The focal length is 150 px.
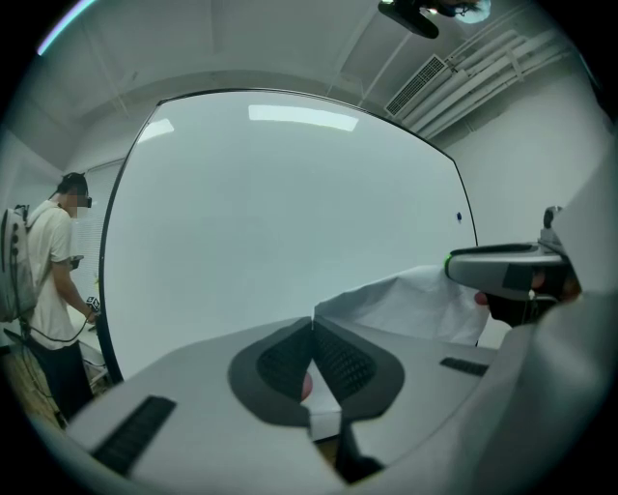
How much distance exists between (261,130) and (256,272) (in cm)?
28.7

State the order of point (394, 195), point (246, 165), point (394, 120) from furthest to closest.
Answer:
point (394, 120), point (394, 195), point (246, 165)

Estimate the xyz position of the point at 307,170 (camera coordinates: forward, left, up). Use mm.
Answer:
(257, 5, 144)

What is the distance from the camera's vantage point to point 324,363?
0.09m

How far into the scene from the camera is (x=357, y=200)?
272 millimetres

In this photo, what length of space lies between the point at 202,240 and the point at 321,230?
0.629 feet

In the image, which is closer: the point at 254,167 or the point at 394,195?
the point at 254,167

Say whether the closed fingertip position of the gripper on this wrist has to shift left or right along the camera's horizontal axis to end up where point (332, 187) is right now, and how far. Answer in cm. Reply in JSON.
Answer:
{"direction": "right", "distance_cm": 3.4}

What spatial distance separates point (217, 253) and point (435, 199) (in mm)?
561

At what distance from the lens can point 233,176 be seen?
22.2 centimetres

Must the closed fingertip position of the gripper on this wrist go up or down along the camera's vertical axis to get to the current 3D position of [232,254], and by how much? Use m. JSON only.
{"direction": "up", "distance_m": 0.041}

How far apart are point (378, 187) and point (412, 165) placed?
198 millimetres

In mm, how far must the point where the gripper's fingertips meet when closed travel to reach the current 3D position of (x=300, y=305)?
113

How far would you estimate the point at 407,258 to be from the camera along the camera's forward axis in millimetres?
282

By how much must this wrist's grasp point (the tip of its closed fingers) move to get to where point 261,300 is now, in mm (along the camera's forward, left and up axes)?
(92, 80, -26)

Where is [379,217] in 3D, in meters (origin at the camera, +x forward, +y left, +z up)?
(0.280, -0.143, 0.061)

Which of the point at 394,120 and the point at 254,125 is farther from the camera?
the point at 394,120

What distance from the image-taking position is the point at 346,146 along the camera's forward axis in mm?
293

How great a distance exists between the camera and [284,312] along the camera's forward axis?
20.6 cm

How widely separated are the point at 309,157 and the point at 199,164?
211 millimetres

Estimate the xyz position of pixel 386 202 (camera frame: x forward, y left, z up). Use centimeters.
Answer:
(29.2, -16.8, 9.7)

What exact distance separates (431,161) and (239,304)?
695mm

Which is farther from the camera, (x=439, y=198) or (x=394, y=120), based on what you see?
(x=394, y=120)

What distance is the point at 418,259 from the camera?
29.2 cm

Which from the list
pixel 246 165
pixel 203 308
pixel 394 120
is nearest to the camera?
pixel 203 308

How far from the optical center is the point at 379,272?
25.8cm

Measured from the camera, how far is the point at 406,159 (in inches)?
13.64
